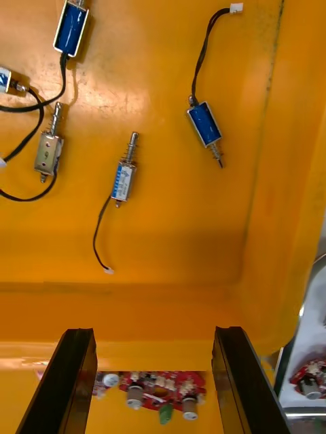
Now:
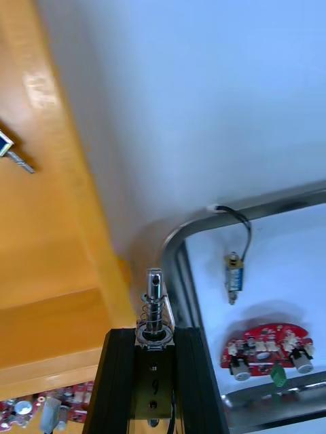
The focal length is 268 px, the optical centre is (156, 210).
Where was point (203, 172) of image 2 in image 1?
out of view
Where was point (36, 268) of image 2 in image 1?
[175, 253]
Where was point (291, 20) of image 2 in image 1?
out of view
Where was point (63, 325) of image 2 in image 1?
[204, 312]
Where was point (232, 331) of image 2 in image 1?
[311, 351]
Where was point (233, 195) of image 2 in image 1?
out of view
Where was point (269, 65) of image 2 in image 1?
out of view
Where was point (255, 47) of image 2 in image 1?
out of view
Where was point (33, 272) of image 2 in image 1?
[171, 255]
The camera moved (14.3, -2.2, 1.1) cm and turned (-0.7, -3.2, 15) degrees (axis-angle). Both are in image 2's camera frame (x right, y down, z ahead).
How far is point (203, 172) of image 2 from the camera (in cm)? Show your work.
In image 1: out of view, so can't triangulate
Depth by eye ≈ 21.5 cm
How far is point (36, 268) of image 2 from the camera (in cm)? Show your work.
In image 1: (175, 253)
Lens distortion: small
With the camera's turn undone = (175, 253) rotated by (0.7, 3.2, -15) degrees = (200, 242)
Parallax in x = 200 - 36 = 164 px
Pixels from centre = 200 - 156 = 44 px
Depth = (focal length × move right - pixels from centre × move ahead) / parallax = (268 × 14.3 - 44 × 1.1) / 164 = (3832.4 - 48.4) / 164 = 3784 / 164 = 23.1 cm
